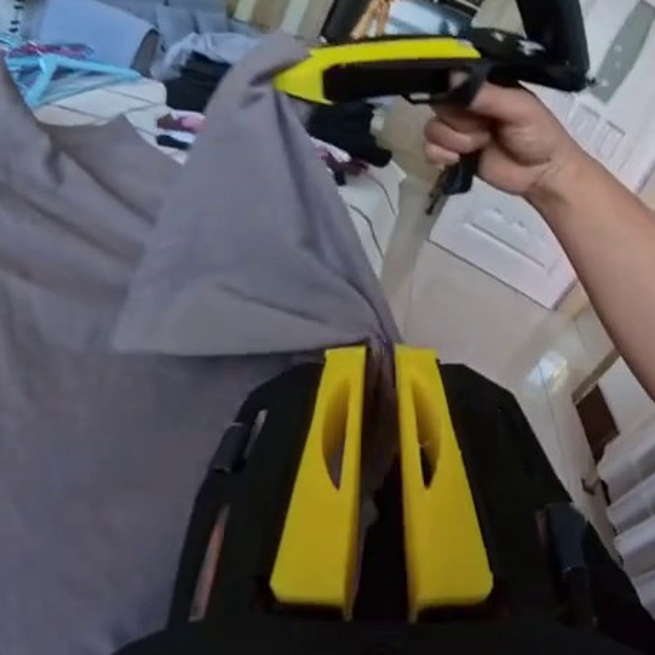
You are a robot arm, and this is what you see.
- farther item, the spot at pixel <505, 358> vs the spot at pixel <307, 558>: the spot at pixel <505, 358>
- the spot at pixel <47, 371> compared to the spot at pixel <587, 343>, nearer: the spot at pixel <47, 371>
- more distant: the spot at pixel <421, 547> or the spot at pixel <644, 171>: the spot at pixel <644, 171>
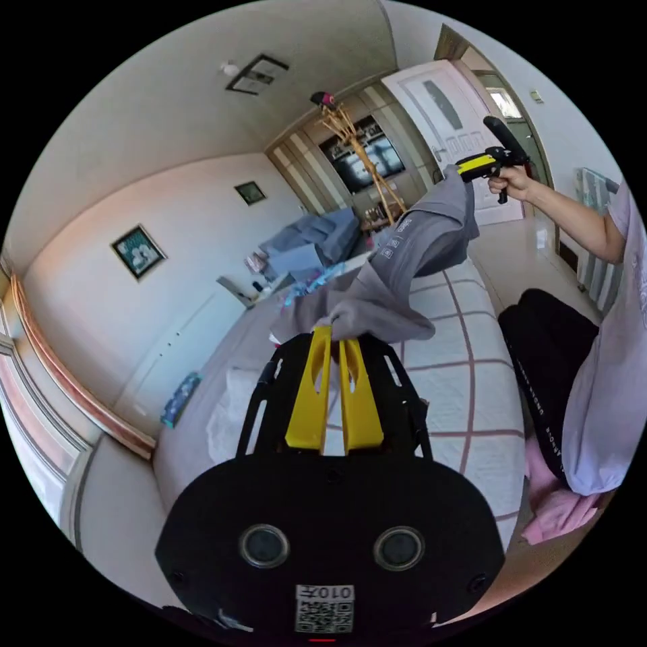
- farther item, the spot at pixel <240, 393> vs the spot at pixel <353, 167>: the spot at pixel <353, 167>
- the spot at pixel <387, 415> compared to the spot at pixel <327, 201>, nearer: the spot at pixel <387, 415>
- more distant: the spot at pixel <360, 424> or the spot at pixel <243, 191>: the spot at pixel <243, 191>
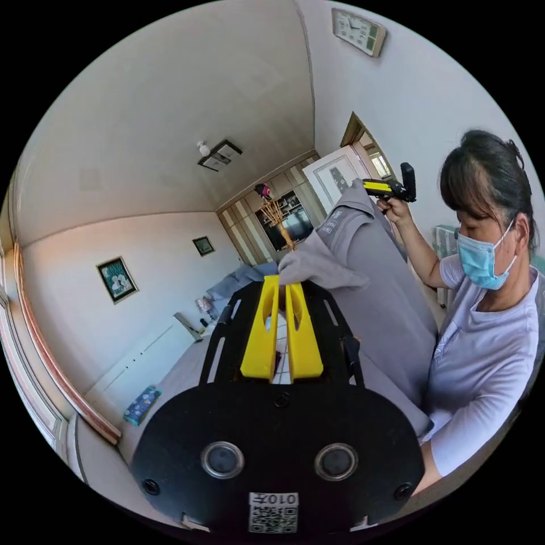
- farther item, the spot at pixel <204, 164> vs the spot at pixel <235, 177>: the spot at pixel <235, 177>
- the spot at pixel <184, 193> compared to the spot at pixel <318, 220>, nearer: the spot at pixel <184, 193>
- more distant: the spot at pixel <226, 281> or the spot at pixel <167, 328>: the spot at pixel <226, 281>
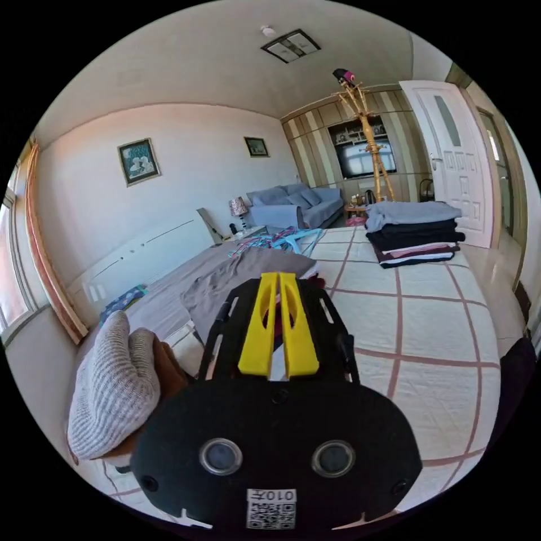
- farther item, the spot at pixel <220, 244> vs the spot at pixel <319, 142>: the spot at pixel <319, 142>
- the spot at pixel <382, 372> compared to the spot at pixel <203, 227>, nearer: the spot at pixel <382, 372>
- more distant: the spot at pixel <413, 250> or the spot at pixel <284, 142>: the spot at pixel <284, 142>
